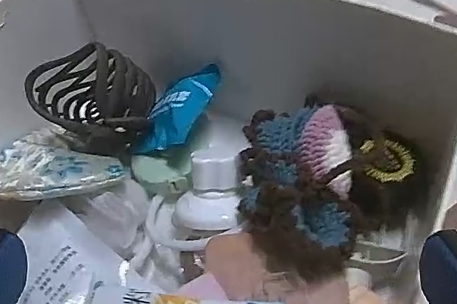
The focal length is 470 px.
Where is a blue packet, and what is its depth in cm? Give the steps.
Pixel: (173, 116)
Endpoints: (153, 151), (202, 68)
Size in pixels = sqrt((202 - 153)^2 + (151 - 68)^2) = 96 px
Physical size: about 5.9 cm
Depth = focal length * physical size / size in pixels = 470 * 5.9 / 96 = 28.9 cm
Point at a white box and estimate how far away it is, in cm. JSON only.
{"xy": [282, 45], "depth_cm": 24.8}
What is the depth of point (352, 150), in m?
0.214
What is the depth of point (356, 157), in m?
0.212
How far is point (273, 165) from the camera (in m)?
0.215
